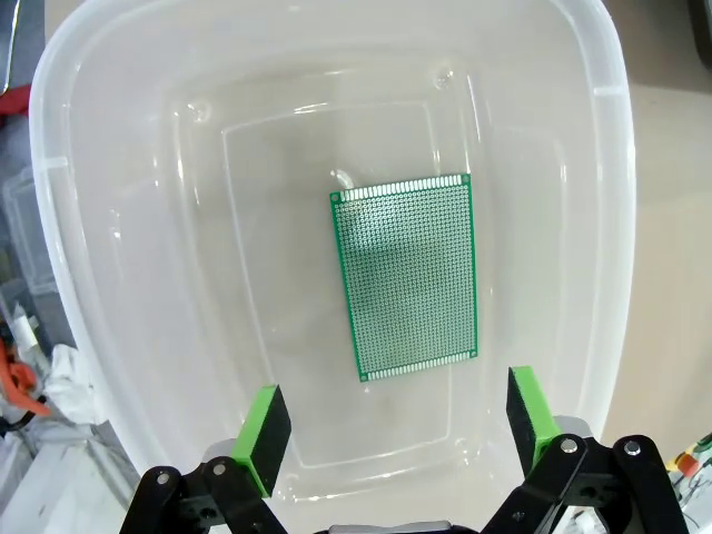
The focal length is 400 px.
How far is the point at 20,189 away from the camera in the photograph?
1.002m

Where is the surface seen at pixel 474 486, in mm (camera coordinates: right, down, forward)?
(102, 184, 304)

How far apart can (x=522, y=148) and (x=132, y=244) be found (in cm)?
19.7

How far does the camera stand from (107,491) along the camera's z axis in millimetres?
1329

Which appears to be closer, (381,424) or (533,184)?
(533,184)

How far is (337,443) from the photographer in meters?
0.268

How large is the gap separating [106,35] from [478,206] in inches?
8.14

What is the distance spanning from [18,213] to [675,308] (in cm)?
164.3

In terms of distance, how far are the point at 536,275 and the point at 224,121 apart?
186 mm

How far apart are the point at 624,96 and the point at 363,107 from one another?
0.433 ft

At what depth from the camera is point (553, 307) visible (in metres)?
0.191

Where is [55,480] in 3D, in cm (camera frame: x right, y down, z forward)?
(-119.5, 82.3, 112.4)

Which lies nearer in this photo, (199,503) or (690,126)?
(199,503)

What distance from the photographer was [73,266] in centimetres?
11.2

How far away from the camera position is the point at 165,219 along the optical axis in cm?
20.6

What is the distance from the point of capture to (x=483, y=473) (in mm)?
300

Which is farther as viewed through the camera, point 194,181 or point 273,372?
point 273,372

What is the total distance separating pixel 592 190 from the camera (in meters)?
0.146

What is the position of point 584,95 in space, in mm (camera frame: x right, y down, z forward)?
(92, -72, 133)

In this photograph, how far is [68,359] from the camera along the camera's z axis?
1226 millimetres

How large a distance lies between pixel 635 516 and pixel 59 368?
169.9 centimetres

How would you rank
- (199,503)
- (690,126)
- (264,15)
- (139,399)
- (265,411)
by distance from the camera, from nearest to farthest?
(199,503) → (265,411) → (139,399) → (264,15) → (690,126)

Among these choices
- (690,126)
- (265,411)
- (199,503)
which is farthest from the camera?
(690,126)
